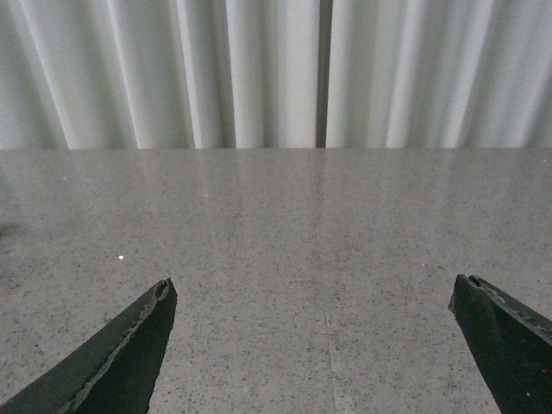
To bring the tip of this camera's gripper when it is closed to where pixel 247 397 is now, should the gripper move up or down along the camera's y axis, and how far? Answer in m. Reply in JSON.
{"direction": "down", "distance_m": 0.108}

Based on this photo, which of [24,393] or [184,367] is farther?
[184,367]

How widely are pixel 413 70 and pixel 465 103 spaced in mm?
122

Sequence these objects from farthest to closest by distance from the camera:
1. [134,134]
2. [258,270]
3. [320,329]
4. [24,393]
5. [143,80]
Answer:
[134,134] > [143,80] > [258,270] > [320,329] > [24,393]

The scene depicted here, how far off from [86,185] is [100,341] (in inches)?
20.68

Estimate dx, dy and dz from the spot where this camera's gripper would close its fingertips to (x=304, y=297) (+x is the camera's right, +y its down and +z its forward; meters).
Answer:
(0.019, 0.059, 0.220)

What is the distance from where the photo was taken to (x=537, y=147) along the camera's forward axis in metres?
0.66

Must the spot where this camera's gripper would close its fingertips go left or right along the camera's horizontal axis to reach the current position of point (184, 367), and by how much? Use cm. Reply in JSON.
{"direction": "left", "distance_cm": 7.8}

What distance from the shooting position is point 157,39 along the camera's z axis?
2.004ft

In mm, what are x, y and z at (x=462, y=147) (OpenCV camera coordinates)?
(372, -128, 681)

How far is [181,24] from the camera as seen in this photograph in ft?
1.88

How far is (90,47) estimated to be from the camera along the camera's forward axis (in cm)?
61.9

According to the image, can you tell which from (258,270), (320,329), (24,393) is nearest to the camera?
(24,393)

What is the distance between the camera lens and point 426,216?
0.44 meters

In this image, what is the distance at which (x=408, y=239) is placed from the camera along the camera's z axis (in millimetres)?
401

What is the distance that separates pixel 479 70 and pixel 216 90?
47.4cm

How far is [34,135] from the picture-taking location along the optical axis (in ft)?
2.28

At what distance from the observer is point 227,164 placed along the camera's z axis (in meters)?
0.59

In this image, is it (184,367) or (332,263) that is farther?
(332,263)

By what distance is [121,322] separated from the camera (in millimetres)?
77

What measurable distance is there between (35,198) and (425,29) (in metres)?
0.67

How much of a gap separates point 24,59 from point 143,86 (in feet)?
0.76

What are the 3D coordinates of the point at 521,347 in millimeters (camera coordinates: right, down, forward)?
(54, 30, 76)

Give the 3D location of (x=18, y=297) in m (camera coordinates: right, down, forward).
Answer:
(-0.244, 0.082, 0.322)

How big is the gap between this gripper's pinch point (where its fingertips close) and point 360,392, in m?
0.18

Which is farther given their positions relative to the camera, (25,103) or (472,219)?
(25,103)

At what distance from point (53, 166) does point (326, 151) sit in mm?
484
